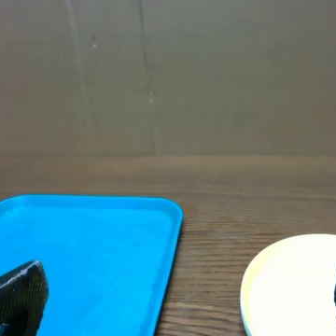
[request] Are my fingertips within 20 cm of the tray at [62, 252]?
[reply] No
